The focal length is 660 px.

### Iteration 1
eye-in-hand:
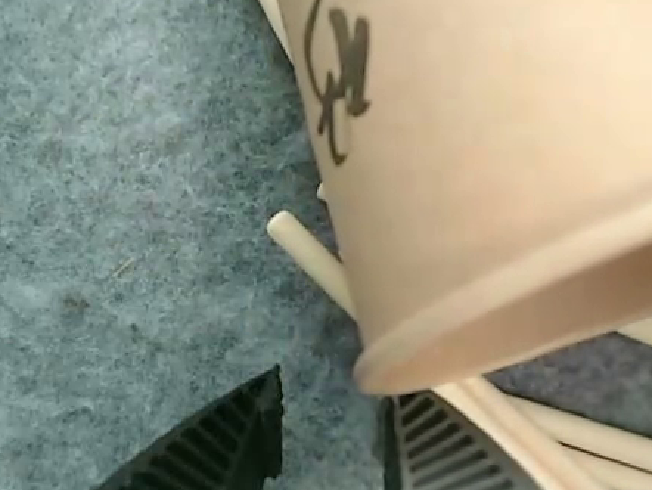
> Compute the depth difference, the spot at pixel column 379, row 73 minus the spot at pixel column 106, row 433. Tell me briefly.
Something like -5.9 cm.
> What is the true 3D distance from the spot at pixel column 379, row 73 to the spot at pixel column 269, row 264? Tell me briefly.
Roughly 6.6 cm.
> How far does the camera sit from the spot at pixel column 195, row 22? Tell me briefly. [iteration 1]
Depth: 14.6 cm.
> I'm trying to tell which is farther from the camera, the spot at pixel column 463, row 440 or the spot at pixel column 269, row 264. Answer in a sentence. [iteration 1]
The farther one is the spot at pixel column 269, row 264.

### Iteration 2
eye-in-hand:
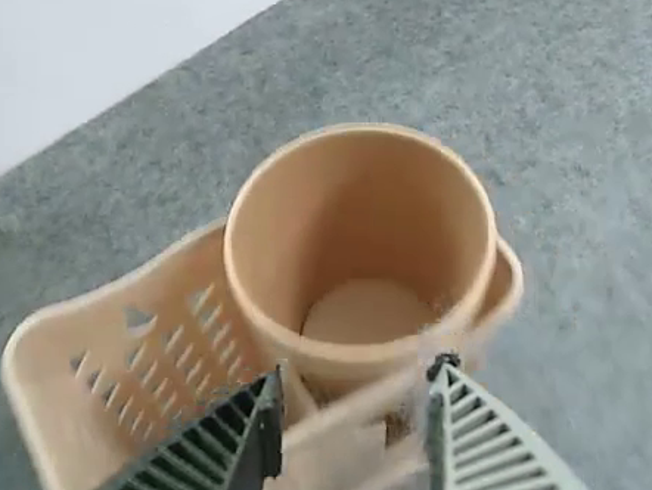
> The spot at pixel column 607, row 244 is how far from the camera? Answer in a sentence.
Its depth is about 38.3 cm.
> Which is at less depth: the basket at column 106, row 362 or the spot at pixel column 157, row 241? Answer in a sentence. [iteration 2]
That would be the basket at column 106, row 362.

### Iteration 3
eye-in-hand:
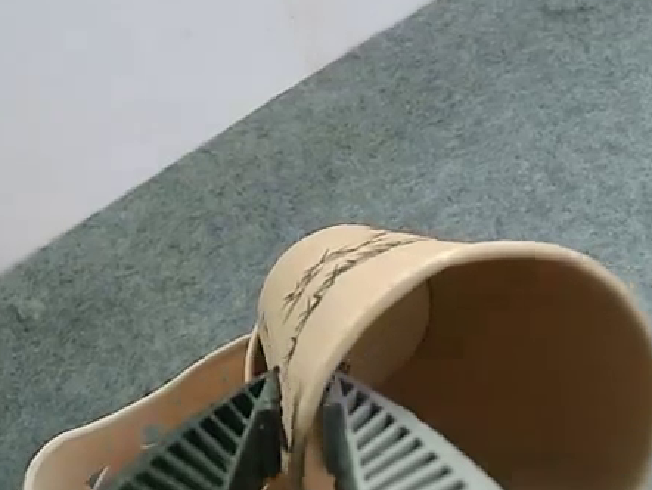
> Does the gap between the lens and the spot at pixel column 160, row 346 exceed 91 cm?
no
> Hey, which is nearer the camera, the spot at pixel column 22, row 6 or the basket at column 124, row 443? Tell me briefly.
the basket at column 124, row 443
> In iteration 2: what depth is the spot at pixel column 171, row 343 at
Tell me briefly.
24.2 cm from the camera.
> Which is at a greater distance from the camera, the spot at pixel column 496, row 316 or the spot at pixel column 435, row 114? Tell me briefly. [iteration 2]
The spot at pixel column 435, row 114, I'd say.
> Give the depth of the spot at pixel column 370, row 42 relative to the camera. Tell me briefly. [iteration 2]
Roughly 48.9 cm from the viewpoint.
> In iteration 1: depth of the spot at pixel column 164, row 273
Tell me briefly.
Close to 14.0 cm.
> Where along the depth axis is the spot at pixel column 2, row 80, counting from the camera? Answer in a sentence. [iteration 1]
The camera is 15.0 cm from the spot at pixel column 2, row 80.
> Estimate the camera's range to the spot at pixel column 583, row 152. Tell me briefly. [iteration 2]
Depth: 42.1 cm.
